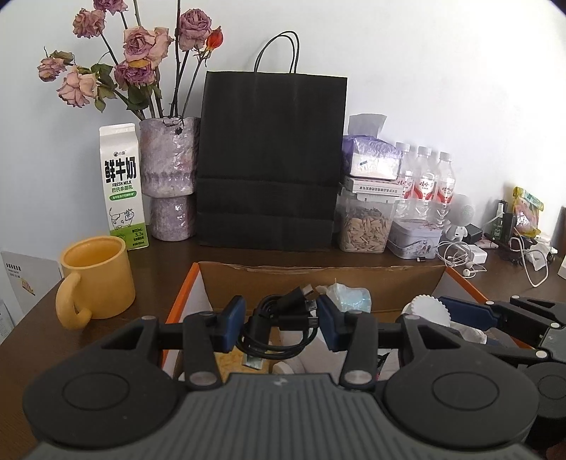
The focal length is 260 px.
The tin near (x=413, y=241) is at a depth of 480 millimetres.
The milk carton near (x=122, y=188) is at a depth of 397 millimetres.
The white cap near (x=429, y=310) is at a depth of 168 millimetres.
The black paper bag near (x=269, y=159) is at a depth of 447 millimetres.
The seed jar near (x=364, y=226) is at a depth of 484 millimetres.
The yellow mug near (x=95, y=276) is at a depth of 243 millimetres.
